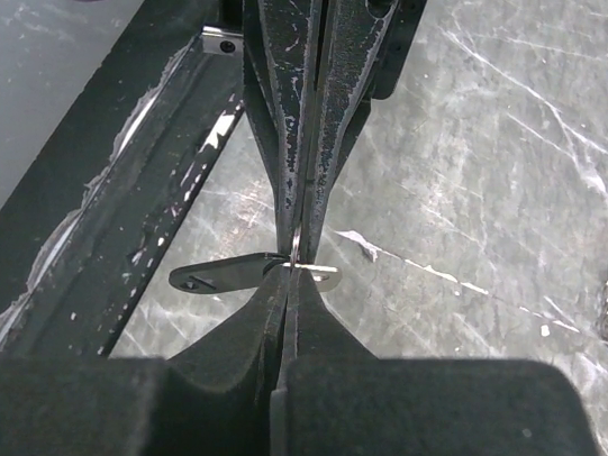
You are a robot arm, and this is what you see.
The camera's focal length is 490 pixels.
how far away is the spot at pixel (219, 30) from the camera in this shot
Answer in cm. Reply in plain English.
Maybe 18.8 cm.
Depth of the spot at pixel (501, 46) from the viewer? Answer in cm. Reply in plain English.
Close to 39.5 cm.
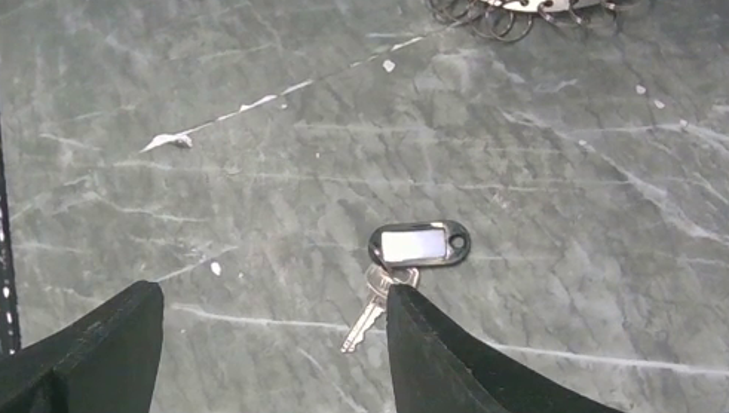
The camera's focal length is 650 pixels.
how far away is the spot at pixel (627, 406) from the camera in this shot
Answer in cm. Reply in plain English.
Maybe 28.3 cm.
Depth of the spot at pixel (266, 238) from the viewer? Answer in cm. Reply in plain English.
Close to 34.1 cm.
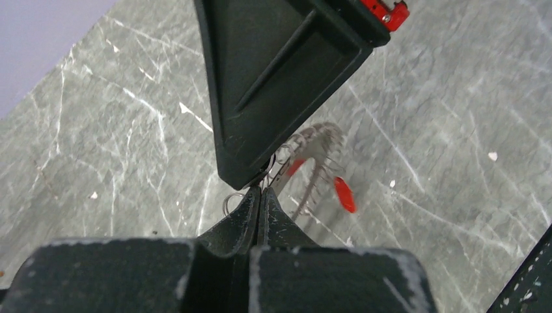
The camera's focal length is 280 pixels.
how far away is the spot at pixel (250, 217) from the camera in this shot
Answer in cm. Reply in plain English.
Maybe 9.8 cm.
Depth of the spot at pixel (63, 233) from the viewer? Answer in cm. Reply in plain English.
Close to 39.2 cm.
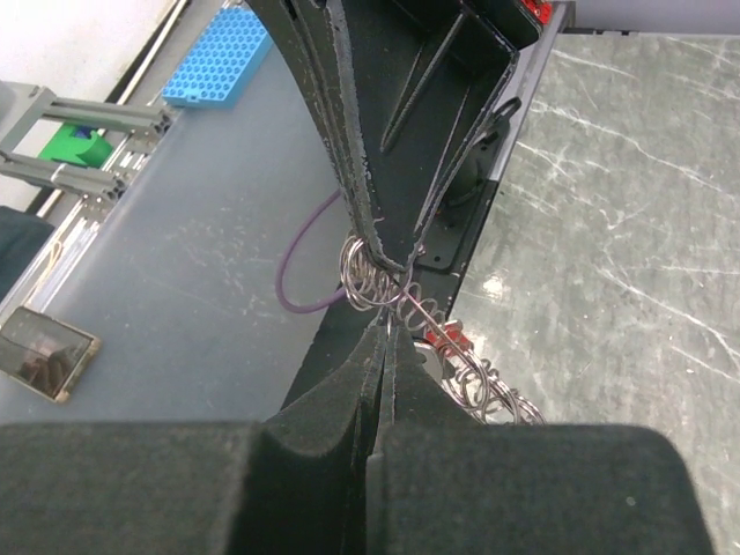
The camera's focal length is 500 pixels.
how far away is the spot at pixel (485, 211) from the camera in this shot
Answer in cm. Reply in plain English.
Maybe 50.9 cm.
Depth of the spot at pixel (726, 493) from the viewer? Answer in cm. Reply in plain English.
Close to 33.5 cm.
